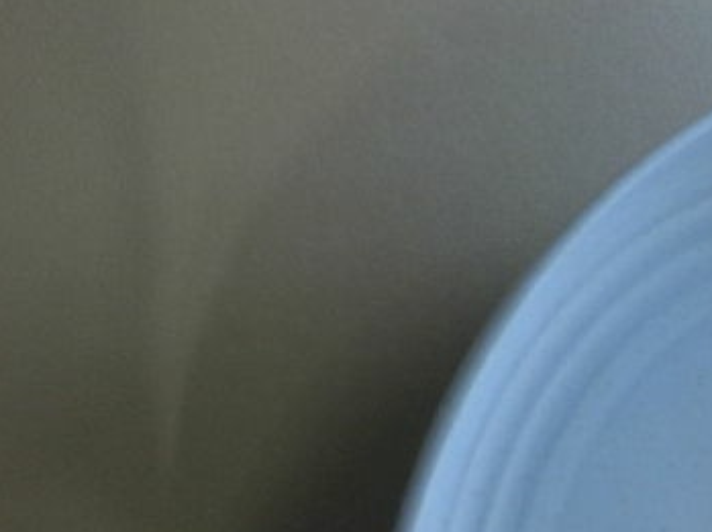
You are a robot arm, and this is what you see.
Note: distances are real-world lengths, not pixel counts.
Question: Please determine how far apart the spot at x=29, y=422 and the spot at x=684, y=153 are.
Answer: Around 13.2 cm, point to point.

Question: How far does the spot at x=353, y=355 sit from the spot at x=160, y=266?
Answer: Somewhere around 4.4 cm.

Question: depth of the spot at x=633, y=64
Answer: Roughly 22.3 cm from the viewpoint.

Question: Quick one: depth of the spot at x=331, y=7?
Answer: 19.6 cm.

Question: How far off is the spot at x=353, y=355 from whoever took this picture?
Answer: It's 19.6 cm away.

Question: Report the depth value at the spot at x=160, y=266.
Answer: 18.1 cm.

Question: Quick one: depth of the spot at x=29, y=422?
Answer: About 17.2 cm.

